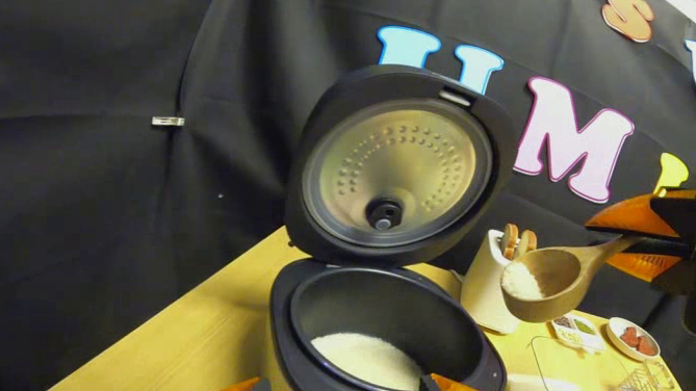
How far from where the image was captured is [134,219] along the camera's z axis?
0.768 metres

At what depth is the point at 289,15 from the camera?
79.0 centimetres

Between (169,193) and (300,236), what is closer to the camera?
(300,236)

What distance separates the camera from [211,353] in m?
0.349

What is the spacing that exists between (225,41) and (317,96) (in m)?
0.344

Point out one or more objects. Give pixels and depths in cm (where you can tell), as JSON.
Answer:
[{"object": "open rice cooker", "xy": [380, 348], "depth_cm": 38.2}, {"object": "wooden spoon", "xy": [549, 279]}]

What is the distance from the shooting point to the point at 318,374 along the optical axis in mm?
212

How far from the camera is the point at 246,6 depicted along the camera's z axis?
79.3cm

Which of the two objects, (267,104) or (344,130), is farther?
(267,104)

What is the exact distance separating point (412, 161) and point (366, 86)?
11.4cm

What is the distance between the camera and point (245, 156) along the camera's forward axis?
873mm

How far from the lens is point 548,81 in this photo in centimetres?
72.6

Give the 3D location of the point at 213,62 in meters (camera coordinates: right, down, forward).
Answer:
(-0.376, -0.439, 0.825)

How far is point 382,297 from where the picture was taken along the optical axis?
389 mm

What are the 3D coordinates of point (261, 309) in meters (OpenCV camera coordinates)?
(-0.134, 0.197, 0.472)

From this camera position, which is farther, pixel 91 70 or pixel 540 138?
pixel 540 138

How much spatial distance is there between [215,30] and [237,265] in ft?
2.449

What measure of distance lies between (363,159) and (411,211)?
0.098 metres
